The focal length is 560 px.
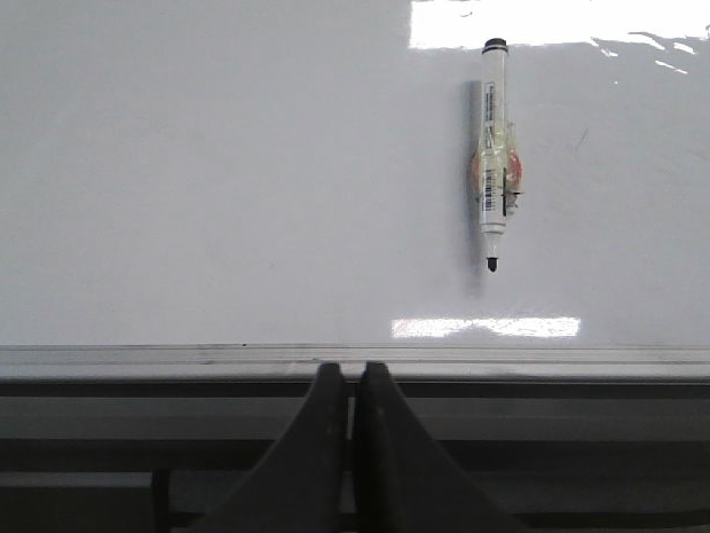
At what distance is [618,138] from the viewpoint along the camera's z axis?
1.145ft

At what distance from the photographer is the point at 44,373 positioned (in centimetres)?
32.3

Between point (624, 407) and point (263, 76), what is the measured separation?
0.297m

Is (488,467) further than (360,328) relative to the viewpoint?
Yes

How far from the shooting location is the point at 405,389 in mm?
325

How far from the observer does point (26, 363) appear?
0.324 metres

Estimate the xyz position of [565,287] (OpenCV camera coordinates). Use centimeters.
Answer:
(12.3, 1.2, 33.4)

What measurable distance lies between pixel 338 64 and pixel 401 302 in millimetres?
157

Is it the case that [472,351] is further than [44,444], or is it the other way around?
[44,444]

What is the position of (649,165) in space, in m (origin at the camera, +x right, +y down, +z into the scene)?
(0.180, -0.062, 0.346)

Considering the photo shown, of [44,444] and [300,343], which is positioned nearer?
[300,343]

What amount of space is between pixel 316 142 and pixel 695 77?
9.55 inches

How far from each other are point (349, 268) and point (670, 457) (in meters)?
0.258

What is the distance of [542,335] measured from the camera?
32.9cm

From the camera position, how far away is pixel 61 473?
37.9 cm

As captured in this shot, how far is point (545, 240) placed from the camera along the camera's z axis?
338 mm

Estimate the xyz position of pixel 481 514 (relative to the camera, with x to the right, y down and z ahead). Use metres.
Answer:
(0.015, 0.029, 0.067)

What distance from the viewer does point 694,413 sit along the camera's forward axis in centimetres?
34.3

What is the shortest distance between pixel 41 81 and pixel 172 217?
0.125 metres

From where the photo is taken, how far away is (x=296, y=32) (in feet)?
1.187

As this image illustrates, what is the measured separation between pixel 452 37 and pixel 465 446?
266mm
